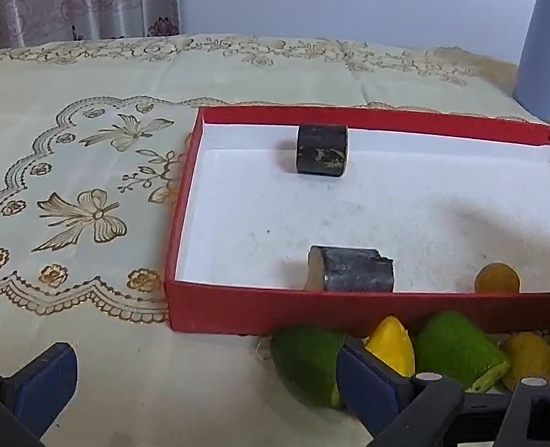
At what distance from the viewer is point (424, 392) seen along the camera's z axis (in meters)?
0.09

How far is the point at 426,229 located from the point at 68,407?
231 millimetres

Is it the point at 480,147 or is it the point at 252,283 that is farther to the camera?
the point at 480,147

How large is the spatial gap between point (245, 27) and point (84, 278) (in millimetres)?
1192

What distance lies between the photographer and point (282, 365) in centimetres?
19.6

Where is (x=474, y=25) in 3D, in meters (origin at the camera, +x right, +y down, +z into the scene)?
(0.531, -0.506, 1.104)

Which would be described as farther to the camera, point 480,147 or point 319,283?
point 480,147

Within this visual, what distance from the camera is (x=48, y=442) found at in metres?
0.17

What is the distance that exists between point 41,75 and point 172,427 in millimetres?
469

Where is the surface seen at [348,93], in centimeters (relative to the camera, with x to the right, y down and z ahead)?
(7.7, -13.1, 47.7)

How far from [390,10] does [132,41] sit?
792 mm

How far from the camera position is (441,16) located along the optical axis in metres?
1.12

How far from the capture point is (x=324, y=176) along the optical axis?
0.34 metres

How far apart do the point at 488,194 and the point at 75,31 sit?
111.7 cm

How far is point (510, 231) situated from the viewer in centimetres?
30.5

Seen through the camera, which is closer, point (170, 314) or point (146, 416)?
point (146, 416)

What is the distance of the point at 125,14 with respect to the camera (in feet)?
3.92

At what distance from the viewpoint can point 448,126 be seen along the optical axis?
0.37m

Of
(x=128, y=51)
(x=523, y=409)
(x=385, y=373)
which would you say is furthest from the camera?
(x=128, y=51)

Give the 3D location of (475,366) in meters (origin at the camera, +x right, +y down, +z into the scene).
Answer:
(0.084, 0.058, 0.181)

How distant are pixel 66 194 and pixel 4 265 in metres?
0.08

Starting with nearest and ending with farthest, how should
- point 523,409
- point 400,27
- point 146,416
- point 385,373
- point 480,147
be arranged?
point 523,409 → point 385,373 → point 146,416 → point 480,147 → point 400,27

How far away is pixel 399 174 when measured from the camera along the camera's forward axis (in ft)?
1.14
